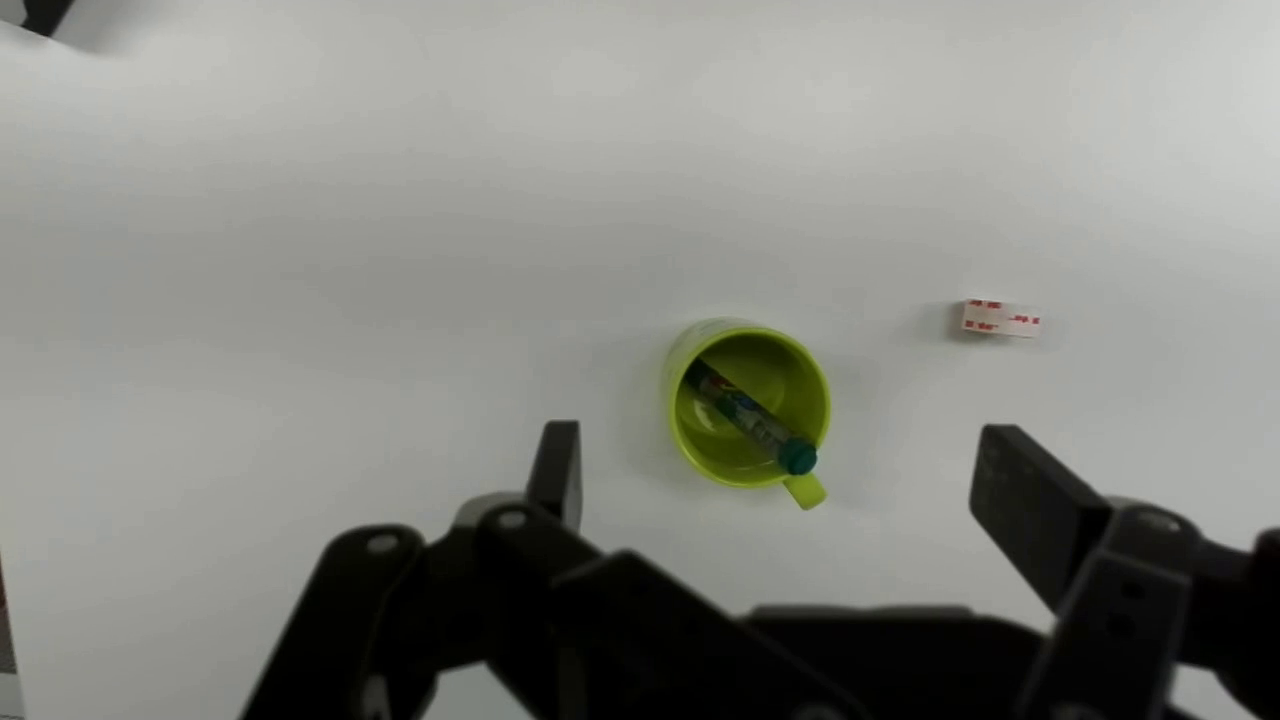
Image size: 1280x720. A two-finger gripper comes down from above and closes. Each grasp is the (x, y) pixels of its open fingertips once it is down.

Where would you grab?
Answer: [[980, 346], [993, 285]]

